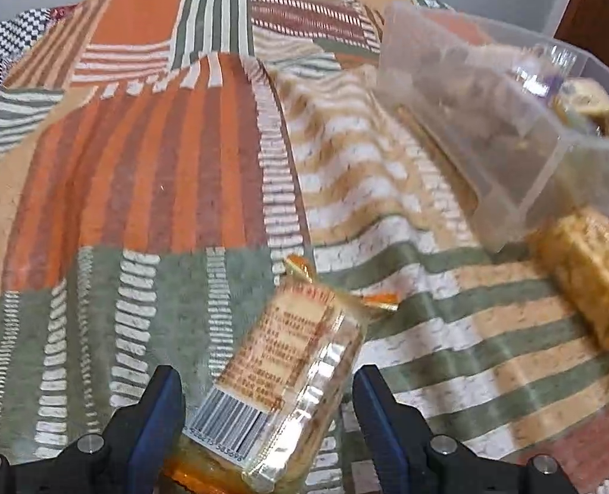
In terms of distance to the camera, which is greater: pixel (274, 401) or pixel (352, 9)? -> pixel (352, 9)
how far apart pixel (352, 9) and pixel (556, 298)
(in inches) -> 22.2 inches
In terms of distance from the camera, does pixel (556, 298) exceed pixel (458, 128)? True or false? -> false
